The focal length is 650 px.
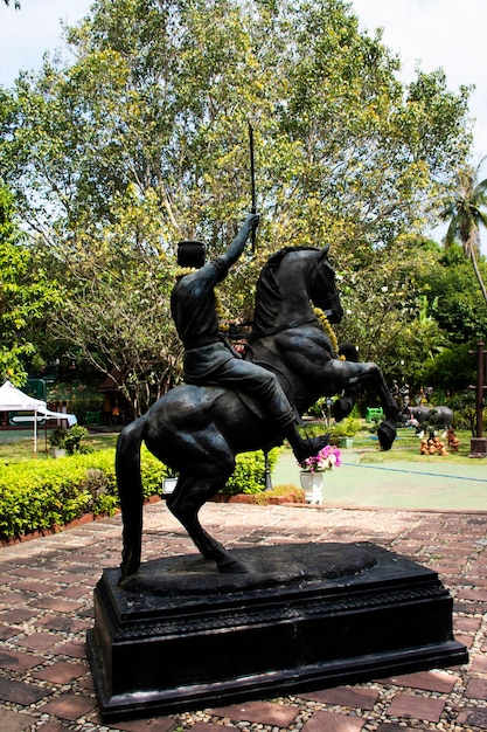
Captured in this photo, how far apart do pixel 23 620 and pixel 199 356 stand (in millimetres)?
2672

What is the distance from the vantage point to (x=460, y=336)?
36.1 metres

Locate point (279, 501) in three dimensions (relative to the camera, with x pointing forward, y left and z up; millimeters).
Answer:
(10273, -570, -2125)

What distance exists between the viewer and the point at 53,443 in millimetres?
17094

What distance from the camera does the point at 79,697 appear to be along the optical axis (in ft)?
12.8

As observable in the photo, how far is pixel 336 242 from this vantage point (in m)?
16.7

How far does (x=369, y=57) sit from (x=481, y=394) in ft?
35.7

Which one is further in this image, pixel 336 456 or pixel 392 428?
pixel 336 456

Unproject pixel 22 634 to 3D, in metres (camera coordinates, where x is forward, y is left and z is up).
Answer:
(4.92, 1.67, -2.02)

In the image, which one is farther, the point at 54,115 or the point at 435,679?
the point at 54,115

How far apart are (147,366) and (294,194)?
611 centimetres

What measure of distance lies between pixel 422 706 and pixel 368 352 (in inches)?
729

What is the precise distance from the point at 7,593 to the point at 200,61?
51.0ft

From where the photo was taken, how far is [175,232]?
15375 millimetres

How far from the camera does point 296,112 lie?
19.4 metres

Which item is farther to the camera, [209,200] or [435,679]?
[209,200]

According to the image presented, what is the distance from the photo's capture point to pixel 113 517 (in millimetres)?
9664

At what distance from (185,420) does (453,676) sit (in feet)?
7.69

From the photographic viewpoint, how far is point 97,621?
442 cm

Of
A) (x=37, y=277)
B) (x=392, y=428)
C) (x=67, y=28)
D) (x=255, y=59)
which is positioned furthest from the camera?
(x=67, y=28)

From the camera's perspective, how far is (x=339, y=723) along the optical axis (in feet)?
11.6

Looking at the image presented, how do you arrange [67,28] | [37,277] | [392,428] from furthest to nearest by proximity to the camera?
[67,28]
[37,277]
[392,428]

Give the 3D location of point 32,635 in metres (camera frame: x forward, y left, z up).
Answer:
(4.89, 1.59, -2.02)
